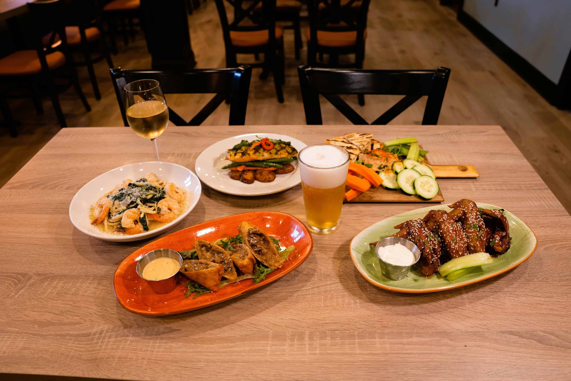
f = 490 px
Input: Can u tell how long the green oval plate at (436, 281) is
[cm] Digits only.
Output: 29.4
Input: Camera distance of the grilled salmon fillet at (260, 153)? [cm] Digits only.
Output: 103.4
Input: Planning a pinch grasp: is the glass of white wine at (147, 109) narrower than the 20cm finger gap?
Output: yep
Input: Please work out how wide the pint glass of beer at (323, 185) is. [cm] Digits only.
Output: 7.1
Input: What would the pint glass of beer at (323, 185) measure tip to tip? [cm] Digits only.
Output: 14.9
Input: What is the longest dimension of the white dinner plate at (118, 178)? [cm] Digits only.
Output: 26.0
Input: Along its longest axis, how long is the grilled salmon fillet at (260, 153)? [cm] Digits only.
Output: 14.9
